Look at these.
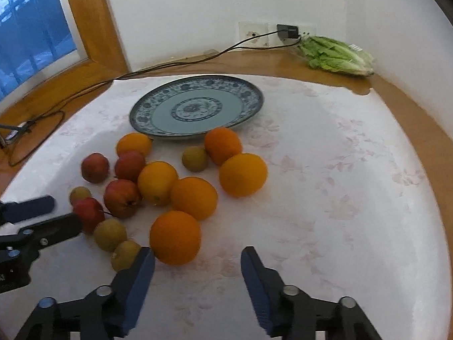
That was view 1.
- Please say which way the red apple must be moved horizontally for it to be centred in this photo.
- right
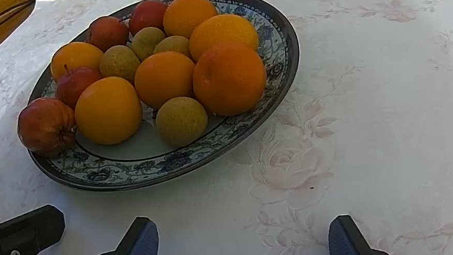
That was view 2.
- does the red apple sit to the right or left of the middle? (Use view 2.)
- left
